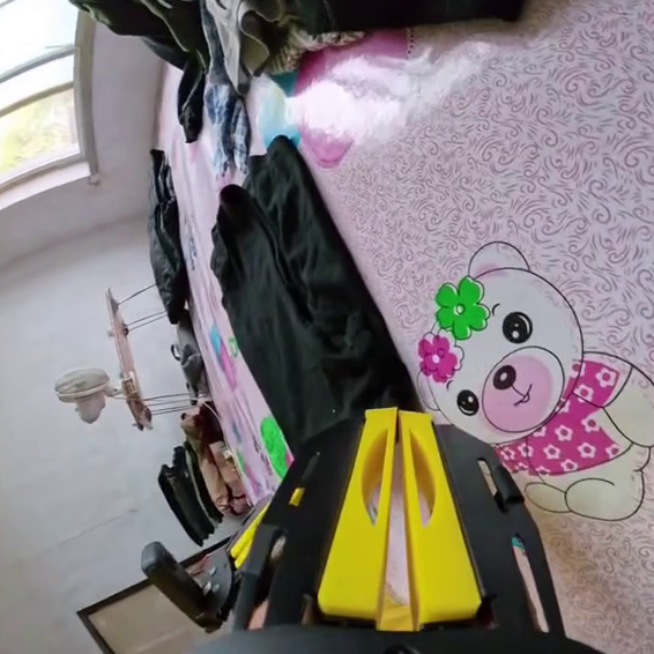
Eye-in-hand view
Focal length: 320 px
| the spot at pixel (279,135) range from camera (cm) | 34 |
| closer to camera (the spot at pixel (532,319) vs the spot at pixel (178,169)) | spot at pixel (532,319) |
| point-to-point distance the spot at pixel (279,135)–the spot at pixel (532,319) (cm) | 33 |
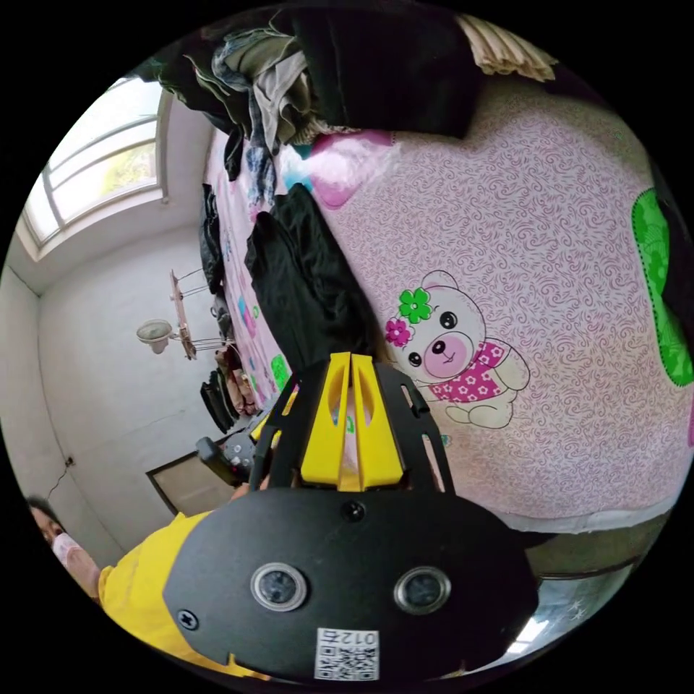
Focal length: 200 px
| the spot at pixel (312,340) range from camera (cm) | 37 |
| closer to camera (the spot at pixel (234,231) vs the spot at pixel (457,352)) | spot at pixel (457,352) |
| point-to-point distance the spot at pixel (186,418)–the spot at pixel (366,175) (cm) | 253 |
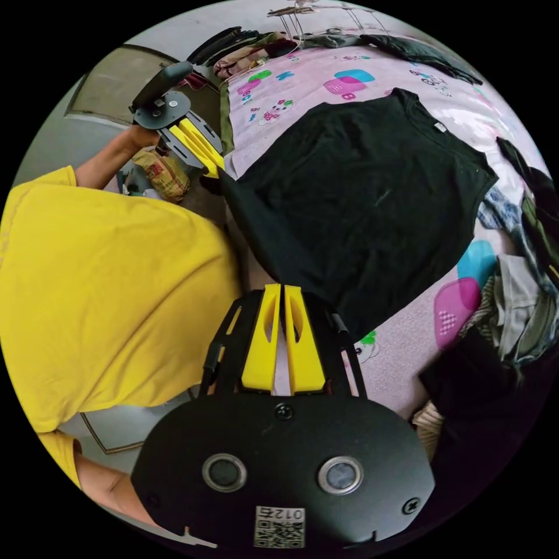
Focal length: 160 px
| the spot at pixel (325,266) range from camera (cm) | 33 |
| point-to-point distance the spot at pixel (325,266)–the spot at pixel (361,362) (cm) | 24 |
